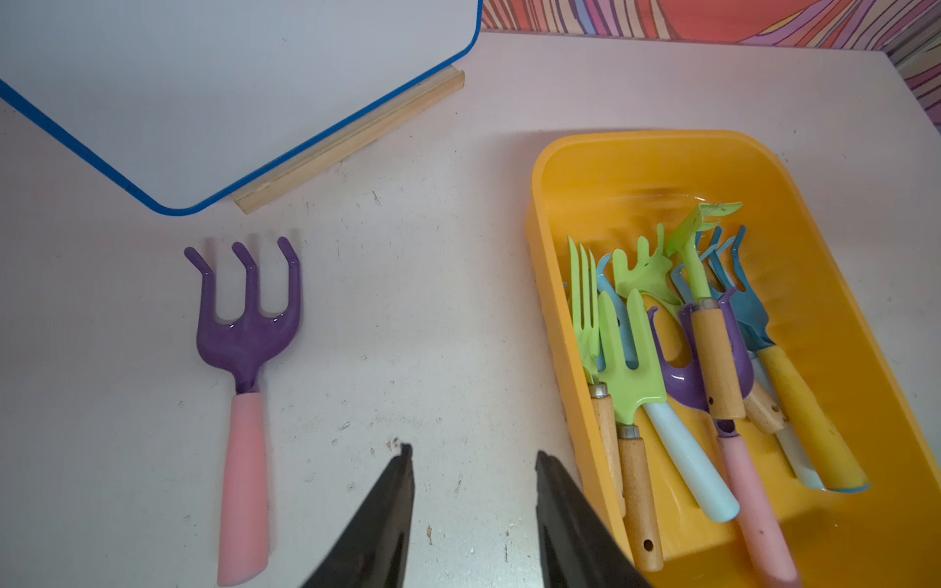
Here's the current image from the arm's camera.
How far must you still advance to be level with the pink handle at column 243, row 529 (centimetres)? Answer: Roughly 5.4 cm.
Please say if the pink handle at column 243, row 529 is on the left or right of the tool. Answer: Confirmed: left.
